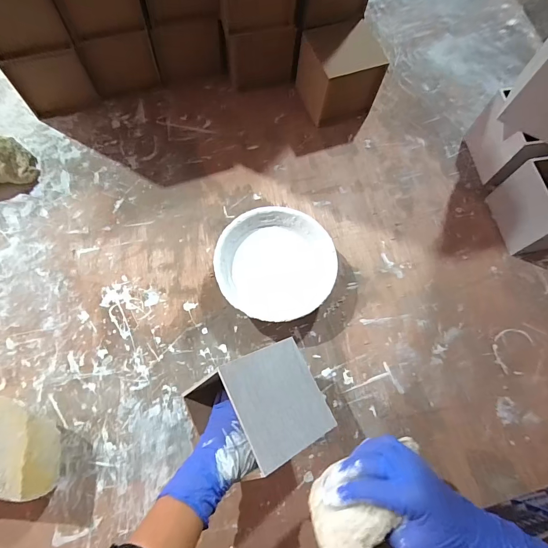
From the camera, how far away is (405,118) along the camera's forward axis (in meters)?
0.681

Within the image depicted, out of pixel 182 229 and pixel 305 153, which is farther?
pixel 305 153

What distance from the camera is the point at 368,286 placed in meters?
0.554

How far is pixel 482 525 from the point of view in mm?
284

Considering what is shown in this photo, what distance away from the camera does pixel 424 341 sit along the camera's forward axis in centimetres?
52.5

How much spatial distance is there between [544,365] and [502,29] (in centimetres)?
73.1

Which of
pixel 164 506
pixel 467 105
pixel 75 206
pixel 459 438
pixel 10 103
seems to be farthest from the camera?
pixel 467 105

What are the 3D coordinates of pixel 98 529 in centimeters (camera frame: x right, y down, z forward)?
(-21.3, 30.9, 42.2)

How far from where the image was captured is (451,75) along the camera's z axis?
2.348 feet

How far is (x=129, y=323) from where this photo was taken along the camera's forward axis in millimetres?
509

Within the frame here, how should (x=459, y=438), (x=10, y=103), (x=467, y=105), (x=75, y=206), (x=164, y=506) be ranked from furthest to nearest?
(x=467, y=105) → (x=10, y=103) → (x=75, y=206) → (x=459, y=438) → (x=164, y=506)

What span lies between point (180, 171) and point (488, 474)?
0.648 meters

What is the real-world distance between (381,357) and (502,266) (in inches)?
10.28

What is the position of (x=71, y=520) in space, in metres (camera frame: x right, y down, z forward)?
(-0.247, 0.300, 0.423)

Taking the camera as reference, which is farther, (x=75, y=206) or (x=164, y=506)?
(x=75, y=206)

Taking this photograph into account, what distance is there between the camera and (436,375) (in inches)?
19.87

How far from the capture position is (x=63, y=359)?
484mm

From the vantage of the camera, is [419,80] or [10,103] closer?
[10,103]

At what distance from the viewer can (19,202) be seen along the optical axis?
56.1cm

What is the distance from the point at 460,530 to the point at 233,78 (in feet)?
2.360

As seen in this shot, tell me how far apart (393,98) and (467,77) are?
166 millimetres

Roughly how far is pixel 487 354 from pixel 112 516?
0.554 metres

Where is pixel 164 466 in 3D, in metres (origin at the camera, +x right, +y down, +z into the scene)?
(-0.142, 0.249, 0.449)
